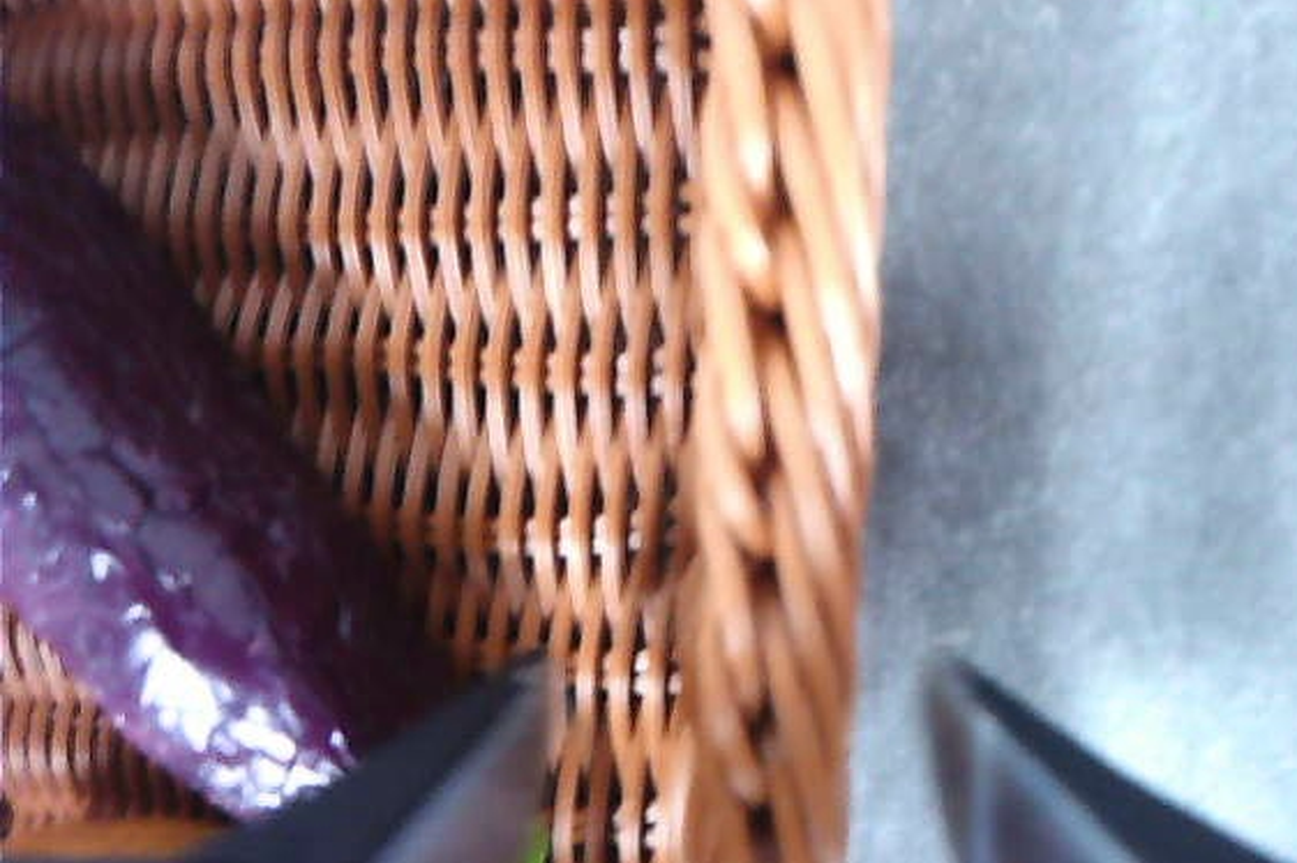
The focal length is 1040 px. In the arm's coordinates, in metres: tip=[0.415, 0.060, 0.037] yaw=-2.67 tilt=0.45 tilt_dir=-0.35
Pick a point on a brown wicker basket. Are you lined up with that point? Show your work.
Brown wicker basket: at (515, 190)
Where the gripper would land: (755, 670)
Offset right in the picture ≈ -0.036 m
Offset up in the picture ≈ 0.063 m
Picture right, in the arm's axes = (cos(yaw), sin(yaw)) = (cos(-2.67), sin(-2.67)) = (-0.891, -0.454)
Picture up, in the arm's axes = (-sin(yaw), cos(yaw)) = (0.454, -0.891)
Move = offset right × picture right + offset up × picture up = -0.036 × (-0.891, -0.454) + 0.063 × (0.454, -0.891) = (0.061, -0.040) m
Target = tip + move = (0.415, 0.060) + (0.061, -0.040) = (0.476, 0.020) m
Length of the move = √(0.061² + (-0.040)²) = 0.073 m
Lined up (within 0.02 m)? 0.073 ≥ 0.02, so no
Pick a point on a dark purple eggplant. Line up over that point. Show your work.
Dark purple eggplant: at (197, 578)
Where the gripper would land: (755, 670)
Offset right in the picture ≈ -0.058 m
Offset up in the picture ≈ 0.013 m
Picture right, in the arm's axes = (cos(yaw), sin(yaw)) = (cos(-2.67), sin(-2.67)) = (-0.891, -0.454)
Picture up, in the arm's axes = (-sin(yaw), cos(yaw)) = (0.454, -0.891)
Move = offset right × picture right + offset up × picture up = -0.058 × (-0.891, -0.454) + 0.013 × (0.454, -0.891) = (0.058, 0.015) m
Target = tip + move = (0.415, 0.060) + (0.058, 0.015) = (0.473, 0.075) m
Length of the move = √(0.058² + 0.015²) = 0.060 m
Lined up before the move (within 0.02 m)? 0.060 ≥ 0.02, so no
